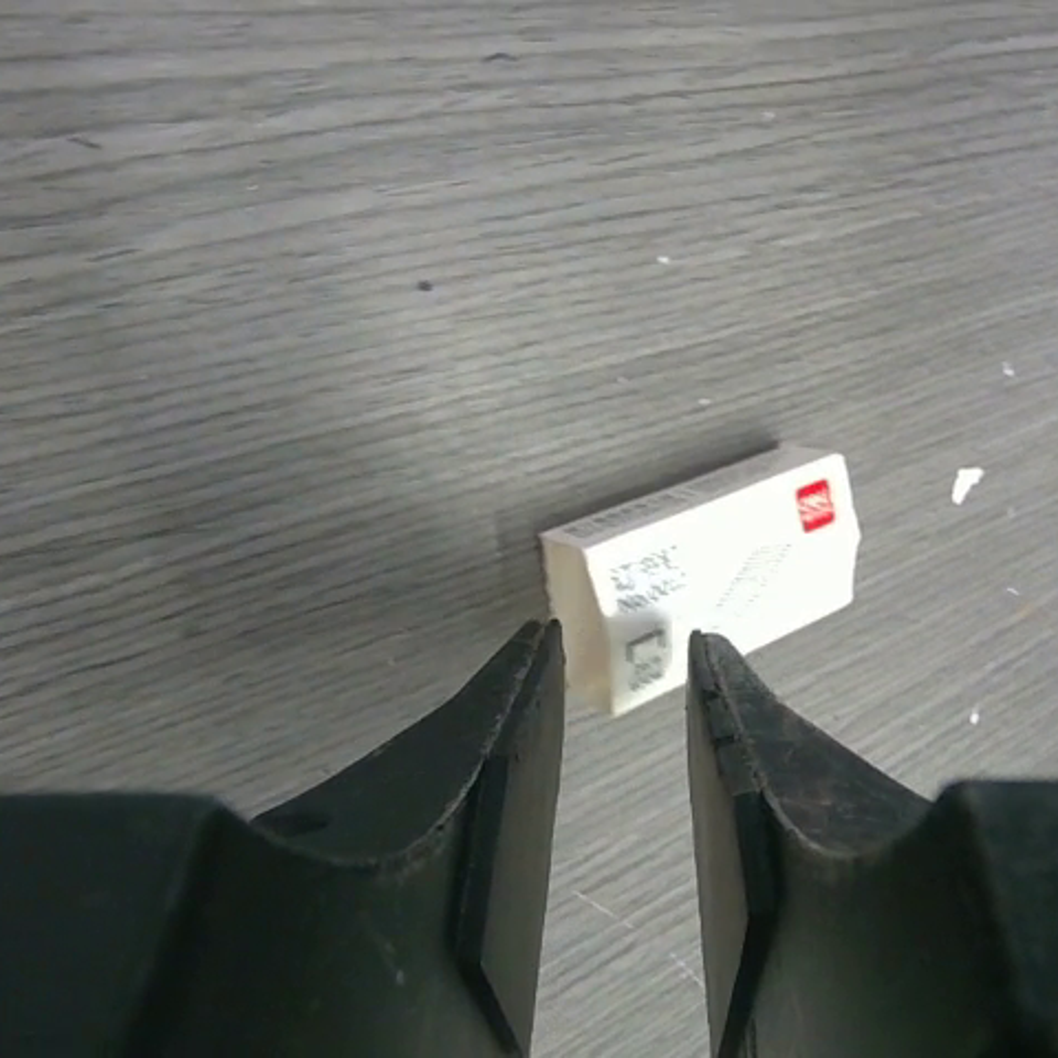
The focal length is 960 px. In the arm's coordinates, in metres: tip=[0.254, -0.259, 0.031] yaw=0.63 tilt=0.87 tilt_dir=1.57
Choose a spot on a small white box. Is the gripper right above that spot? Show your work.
Small white box: pixel (717, 556)
Where the gripper would land: (608, 643)
Error right in the image ≈ 0.020 m
Error up in the image ≈ 0.012 m
Image right, in the arm's axes = (cos(yaw), sin(yaw)) = (cos(0.63), sin(0.63)) = (0.808, 0.589)
Image up, in the arm's axes = (-sin(yaw), cos(yaw)) = (-0.589, 0.808)
Move = error right × image right + error up × image up = 0.020 × (0.808, 0.589) + 0.012 × (-0.589, 0.808) = (0.009, 0.021) m
Target = tip + move = (0.254, -0.259) + (0.009, 0.021) = (0.263, -0.238) m
Length of the move = √(0.009² + 0.021²) = 0.023 m
Lined up (within 0.02 m)? 0.023 ≥ 0.02, so no
